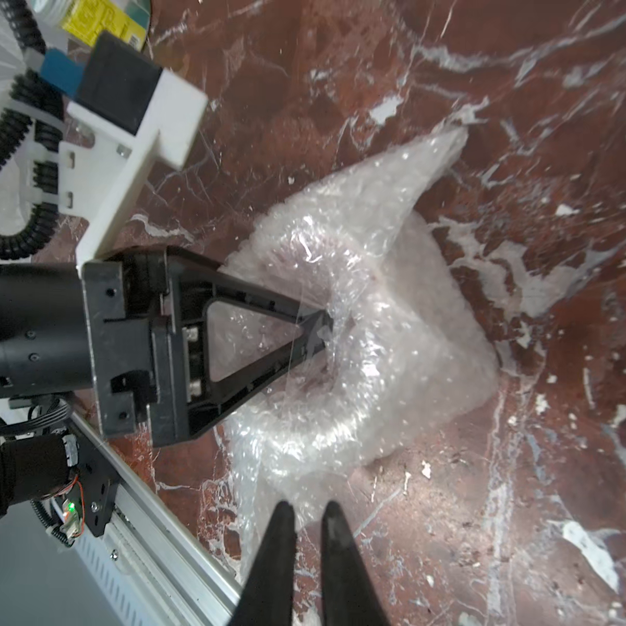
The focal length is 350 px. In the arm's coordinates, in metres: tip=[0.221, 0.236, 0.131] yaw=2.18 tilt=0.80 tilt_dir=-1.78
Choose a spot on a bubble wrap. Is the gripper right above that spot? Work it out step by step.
Bubble wrap: pixel (341, 249)
Where the gripper would land: (434, 430)
Error right in the picture: about -0.009 m
Error up in the picture: about 0.078 m
Picture right, in the arm's axes = (cos(yaw), sin(yaw)) = (cos(2.18), sin(2.18)) = (-0.572, 0.820)
Picture up, in the arm's axes = (-sin(yaw), cos(yaw)) = (-0.820, -0.572)
Move = error right * picture right + error up * picture up = -0.009 * (-0.572, 0.820) + 0.078 * (-0.820, -0.572) = (-0.059, -0.052) m
Goal = tip + move = (0.221, 0.236) + (-0.059, -0.052) = (0.162, 0.184) m
Distance to move = sqrt((-0.059)^2 + (-0.052)^2) = 0.079 m
Lined up (within 0.02 m)? 0.079 >= 0.02, so no
